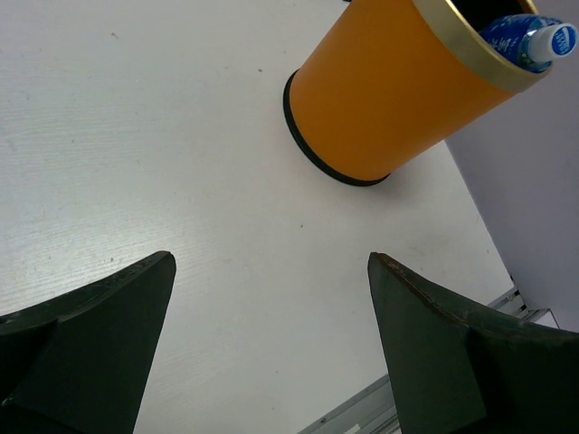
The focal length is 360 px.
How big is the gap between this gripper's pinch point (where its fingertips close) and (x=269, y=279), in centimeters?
29.5

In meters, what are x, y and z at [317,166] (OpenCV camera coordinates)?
(0.052, -0.081, 0.538)

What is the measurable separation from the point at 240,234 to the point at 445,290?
13.96 inches

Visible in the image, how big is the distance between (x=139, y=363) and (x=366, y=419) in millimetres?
409

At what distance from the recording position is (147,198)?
401mm

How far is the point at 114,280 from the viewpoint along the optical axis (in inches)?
4.24

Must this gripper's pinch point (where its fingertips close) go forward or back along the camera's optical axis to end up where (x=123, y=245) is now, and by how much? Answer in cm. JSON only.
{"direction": "forward", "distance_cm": 22.3}

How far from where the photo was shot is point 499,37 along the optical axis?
0.380 metres

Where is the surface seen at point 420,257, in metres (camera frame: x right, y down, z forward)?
(0.226, 0.060, 0.581)

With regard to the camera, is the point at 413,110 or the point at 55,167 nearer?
the point at 55,167

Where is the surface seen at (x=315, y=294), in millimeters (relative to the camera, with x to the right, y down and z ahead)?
(42, 96, 463)

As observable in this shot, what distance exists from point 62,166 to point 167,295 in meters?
0.302

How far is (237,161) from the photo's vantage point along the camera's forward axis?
474 millimetres

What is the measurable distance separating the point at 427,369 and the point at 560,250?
2.462 feet

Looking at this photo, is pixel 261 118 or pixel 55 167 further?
pixel 261 118

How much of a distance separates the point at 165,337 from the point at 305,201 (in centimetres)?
25.7

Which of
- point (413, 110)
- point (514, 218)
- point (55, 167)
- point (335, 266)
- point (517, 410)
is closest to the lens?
point (517, 410)

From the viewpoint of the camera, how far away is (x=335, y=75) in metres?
0.448

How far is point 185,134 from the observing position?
451 mm

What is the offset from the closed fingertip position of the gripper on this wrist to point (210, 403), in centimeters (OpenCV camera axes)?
(-6.9, 17.1, 21.2)

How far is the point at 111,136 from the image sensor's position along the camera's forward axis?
1.330ft

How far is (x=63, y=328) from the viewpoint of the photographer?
0.077 m

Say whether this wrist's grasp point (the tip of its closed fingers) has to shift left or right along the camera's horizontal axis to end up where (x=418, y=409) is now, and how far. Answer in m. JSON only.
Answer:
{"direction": "right", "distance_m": 0.042}

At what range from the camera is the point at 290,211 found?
488mm

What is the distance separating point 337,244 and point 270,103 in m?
0.235

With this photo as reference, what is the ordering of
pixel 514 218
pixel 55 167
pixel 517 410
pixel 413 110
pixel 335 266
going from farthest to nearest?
pixel 514 218 > pixel 335 266 > pixel 413 110 > pixel 55 167 > pixel 517 410

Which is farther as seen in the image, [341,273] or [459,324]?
[341,273]
